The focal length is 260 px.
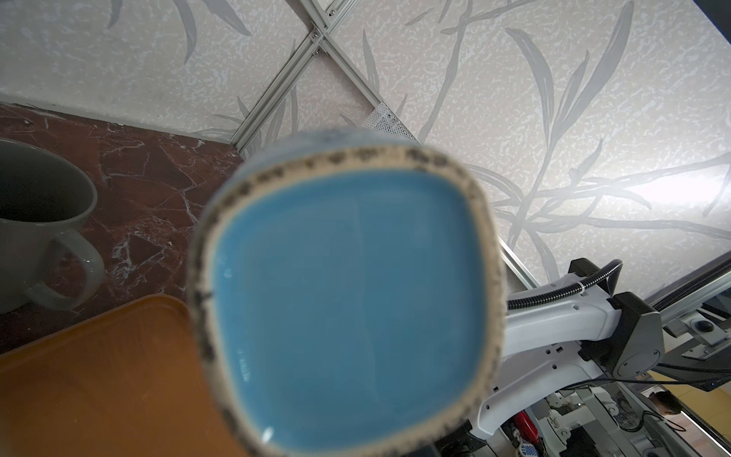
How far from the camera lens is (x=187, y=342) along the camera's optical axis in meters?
0.31

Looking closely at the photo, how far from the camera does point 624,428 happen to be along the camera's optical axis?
63.6 centimetres

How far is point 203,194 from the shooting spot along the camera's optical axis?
19.62 inches

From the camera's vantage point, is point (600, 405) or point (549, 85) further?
point (600, 405)

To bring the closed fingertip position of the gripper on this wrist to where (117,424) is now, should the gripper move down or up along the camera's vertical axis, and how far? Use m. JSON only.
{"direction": "down", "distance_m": 0.110}

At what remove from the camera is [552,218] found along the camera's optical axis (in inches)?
25.39

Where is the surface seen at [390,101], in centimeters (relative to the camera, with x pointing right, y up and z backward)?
(6.9, 31.1, -67.8)

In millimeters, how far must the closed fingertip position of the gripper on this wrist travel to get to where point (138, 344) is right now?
303

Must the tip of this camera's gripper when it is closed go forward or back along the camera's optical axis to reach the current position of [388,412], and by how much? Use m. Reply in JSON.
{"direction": "back", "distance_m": 0.026}

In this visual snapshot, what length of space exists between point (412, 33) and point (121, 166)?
66.2 centimetres

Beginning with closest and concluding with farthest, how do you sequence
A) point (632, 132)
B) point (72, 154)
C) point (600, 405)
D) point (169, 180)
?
point (72, 154), point (169, 180), point (632, 132), point (600, 405)

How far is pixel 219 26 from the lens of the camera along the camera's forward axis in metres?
0.50

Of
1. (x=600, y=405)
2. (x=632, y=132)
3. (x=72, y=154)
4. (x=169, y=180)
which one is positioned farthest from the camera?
(x=600, y=405)

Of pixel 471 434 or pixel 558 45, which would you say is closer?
pixel 471 434

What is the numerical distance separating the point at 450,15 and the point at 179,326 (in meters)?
0.79

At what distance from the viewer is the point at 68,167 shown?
218 millimetres

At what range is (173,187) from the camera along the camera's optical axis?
45.0 cm

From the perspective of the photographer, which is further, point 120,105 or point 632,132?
point 632,132

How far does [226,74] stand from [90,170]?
0.35m

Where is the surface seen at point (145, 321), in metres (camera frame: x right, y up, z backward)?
(-0.247, -0.099, -0.288)

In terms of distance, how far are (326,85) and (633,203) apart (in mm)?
809

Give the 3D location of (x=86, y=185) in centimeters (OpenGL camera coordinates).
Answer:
(-23.9, 3.4, -22.0)

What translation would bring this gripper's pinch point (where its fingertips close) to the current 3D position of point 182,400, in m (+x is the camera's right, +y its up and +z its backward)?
(-0.190, -0.119, -0.175)

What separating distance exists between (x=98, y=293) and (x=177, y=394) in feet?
0.43

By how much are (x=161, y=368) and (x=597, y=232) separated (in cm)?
87.7

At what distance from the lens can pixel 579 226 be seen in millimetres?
635

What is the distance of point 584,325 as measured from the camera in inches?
11.59
